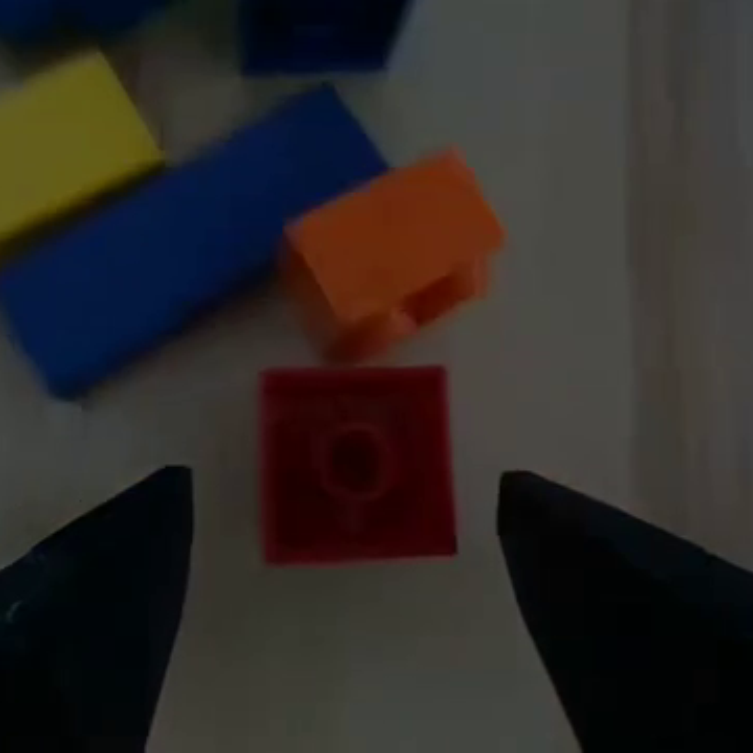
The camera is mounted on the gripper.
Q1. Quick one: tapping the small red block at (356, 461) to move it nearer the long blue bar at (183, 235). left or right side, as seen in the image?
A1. right

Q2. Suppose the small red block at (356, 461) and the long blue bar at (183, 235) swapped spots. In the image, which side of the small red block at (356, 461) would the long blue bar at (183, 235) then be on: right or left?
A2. right

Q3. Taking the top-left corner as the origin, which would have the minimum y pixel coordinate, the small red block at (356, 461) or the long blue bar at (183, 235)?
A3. the long blue bar

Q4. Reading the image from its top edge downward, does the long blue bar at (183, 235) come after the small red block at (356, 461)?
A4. no

